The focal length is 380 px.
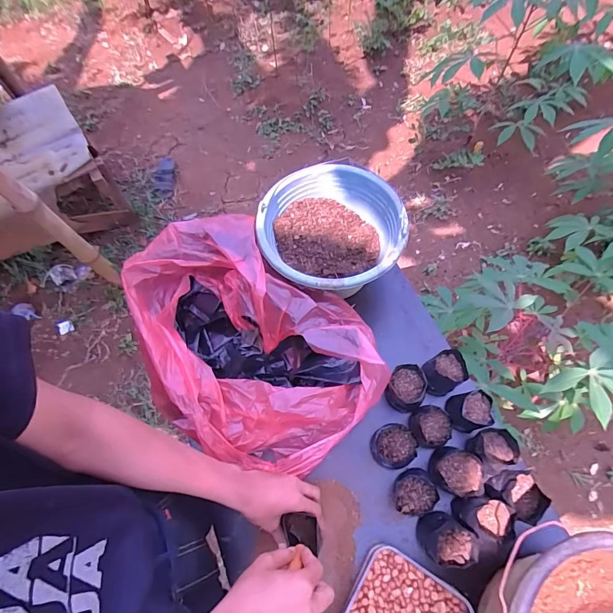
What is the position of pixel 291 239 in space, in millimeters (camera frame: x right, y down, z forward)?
(-29, -125, 711)

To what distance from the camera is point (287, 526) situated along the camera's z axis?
54.5 centimetres

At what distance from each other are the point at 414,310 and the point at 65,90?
223.4 cm

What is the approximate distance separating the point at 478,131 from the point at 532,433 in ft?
4.94

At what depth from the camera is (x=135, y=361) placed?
1510 mm

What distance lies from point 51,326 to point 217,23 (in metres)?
2.02

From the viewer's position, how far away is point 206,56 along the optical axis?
2245 millimetres

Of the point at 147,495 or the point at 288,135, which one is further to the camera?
the point at 288,135

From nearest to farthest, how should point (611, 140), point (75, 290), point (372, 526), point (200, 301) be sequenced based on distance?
point (372, 526), point (200, 301), point (611, 140), point (75, 290)

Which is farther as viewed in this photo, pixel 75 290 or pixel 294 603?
pixel 75 290

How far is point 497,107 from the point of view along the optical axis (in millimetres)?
2024

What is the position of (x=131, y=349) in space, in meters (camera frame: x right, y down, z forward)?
(-0.692, 0.168, 1.516)

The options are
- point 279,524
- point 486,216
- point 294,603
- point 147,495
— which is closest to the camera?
point 294,603

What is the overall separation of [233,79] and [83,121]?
0.83 meters

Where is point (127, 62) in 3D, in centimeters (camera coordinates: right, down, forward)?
(-101.1, -138.1, 216.7)

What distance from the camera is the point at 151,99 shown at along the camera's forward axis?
209.7cm

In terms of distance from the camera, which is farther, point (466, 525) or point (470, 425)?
point (470, 425)

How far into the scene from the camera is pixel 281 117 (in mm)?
2082

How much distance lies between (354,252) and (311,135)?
156.9 cm

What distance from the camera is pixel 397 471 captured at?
645 mm

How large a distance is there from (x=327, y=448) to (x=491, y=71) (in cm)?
231.2

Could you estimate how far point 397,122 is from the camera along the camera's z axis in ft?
7.10

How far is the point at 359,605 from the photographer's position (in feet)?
1.73
